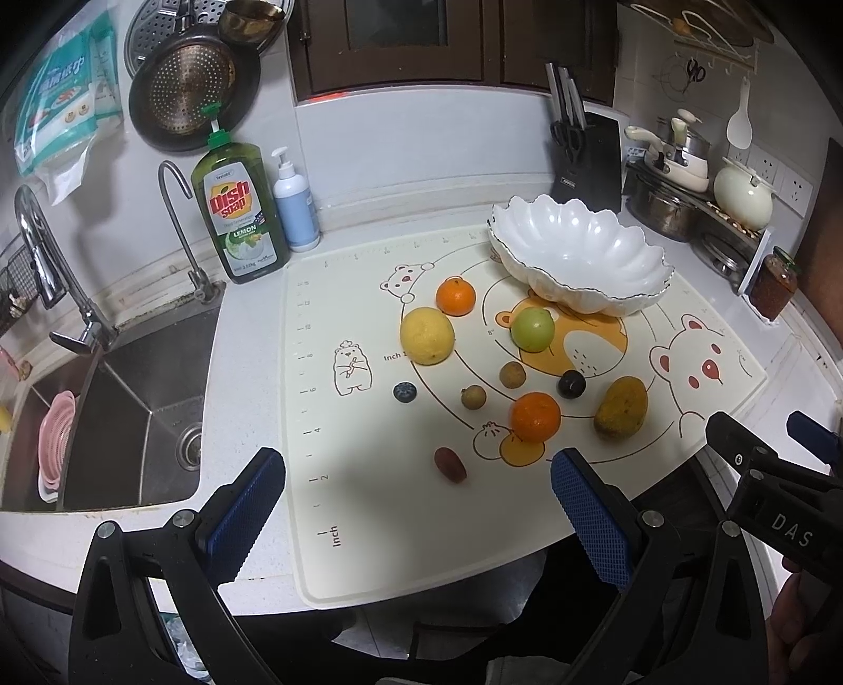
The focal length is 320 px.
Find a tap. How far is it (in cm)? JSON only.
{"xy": [206, 291], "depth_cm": 45.7}
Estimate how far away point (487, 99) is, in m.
0.454
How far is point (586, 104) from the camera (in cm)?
49.4
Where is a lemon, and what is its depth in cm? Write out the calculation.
Location: (425, 329)
Opposite edges: (427, 307), (427, 364)
Span in pixels = 364 - 307 = 57 px
True span ≈ 5.7 cm
Depth = focal length · true span / span in pixels = 320 · 5.7 / 57 = 32.0 cm
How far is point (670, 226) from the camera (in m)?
0.529
